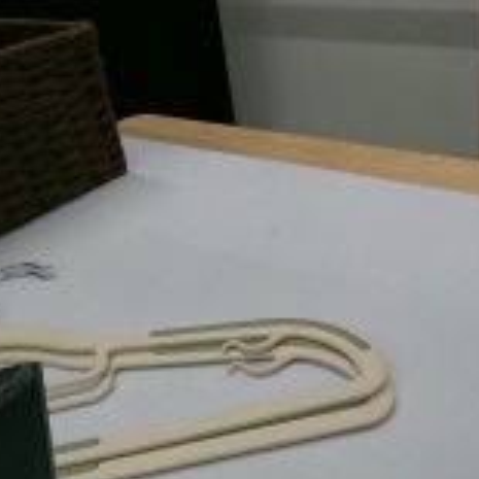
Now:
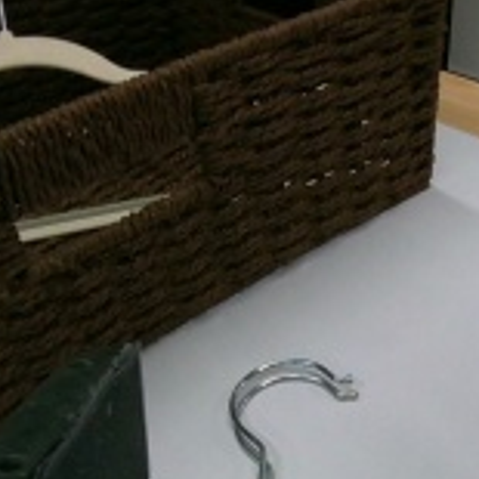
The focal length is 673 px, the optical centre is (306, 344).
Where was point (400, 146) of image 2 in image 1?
[92, 141]
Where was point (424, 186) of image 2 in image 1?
[123, 171]
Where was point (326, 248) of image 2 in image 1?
[50, 212]
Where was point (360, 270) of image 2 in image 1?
[70, 219]
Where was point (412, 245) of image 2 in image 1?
[108, 202]
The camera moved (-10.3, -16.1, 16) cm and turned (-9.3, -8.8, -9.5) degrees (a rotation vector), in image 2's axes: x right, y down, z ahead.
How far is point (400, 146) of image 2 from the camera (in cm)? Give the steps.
In image 1: (92, 141)
Lens distortion: small
Corrected for the turn = (92, 141) rotated by (9.3, 8.8, 9.5) degrees = (237, -2)
Shift in x = 237 - 400 = -163 px
Pixels from centre = 237 - 306 = -69 px
Depth = (focal length × move right - pixels from centre × move ahead) / shift = (673 × (-10.3) - (-69) × 16) / (-163) = (-6931.9 - (-1104)) / (-163) = -5827.9 / (-163) = 35.8 cm
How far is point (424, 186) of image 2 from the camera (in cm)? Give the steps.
In image 1: (123, 171)
Lens distortion: small
Corrected for the turn = (123, 171) rotated by (9.3, 8.8, 9.5) degrees = (264, 34)
Shift in x = 264 - 424 = -160 px
Pixels from centre = 264 - 306 = -42 px
Depth = (focal length × move right - pixels from centre × move ahead) / shift = (673 × (-10.3) - (-42) × 16) / (-160) = (-6931.9 - (-672)) / (-160) = -6259.9 / (-160) = 39.1 cm
